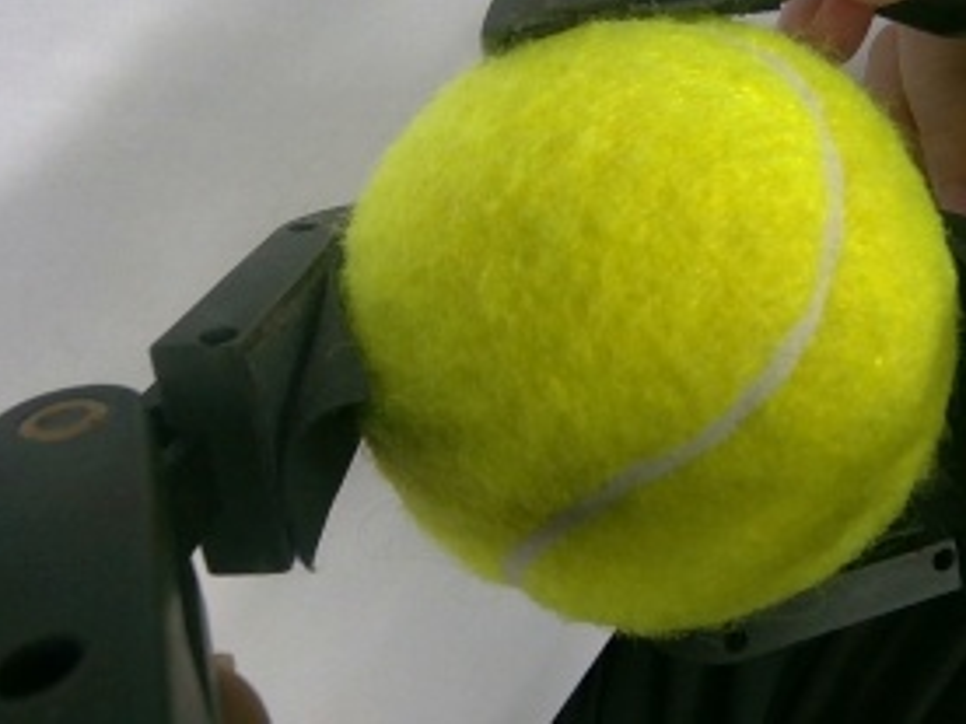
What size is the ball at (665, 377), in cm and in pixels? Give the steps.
True size ≈ 6.3 cm
Edge pixels: (609, 23), (705, 627)
Size in pixels = √((705 - 609)² + (627 - 23)²) = 612 px
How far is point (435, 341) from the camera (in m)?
0.075
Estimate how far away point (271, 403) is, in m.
0.072
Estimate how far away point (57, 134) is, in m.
0.143
